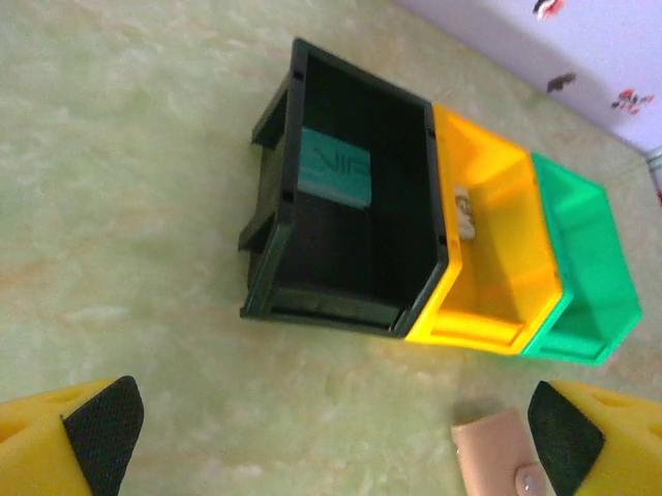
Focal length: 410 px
distance from camera to the teal-green card seen at (334, 169)? Give it in cm.
33.7 centimeters
What's the z-distance of the surface at (226, 357) from the camera? Give it in cm.
25.2 centimeters
If you measured from the camera, how much farther would the surface at (481, 466) be than the surface at (64, 364)? Give it in cm.
8.5 centimeters
Could you figure out which of the surface at (596, 208) and the surface at (354, 479) is farther away?
the surface at (596, 208)
Give me the range from the camera to the surface at (132, 274). Give it in cm.
24.2 centimeters
Give the 3D distance separating the teal-green card seen at (334, 169) and the surface at (596, 208). Give it in cm.
28.9 centimeters
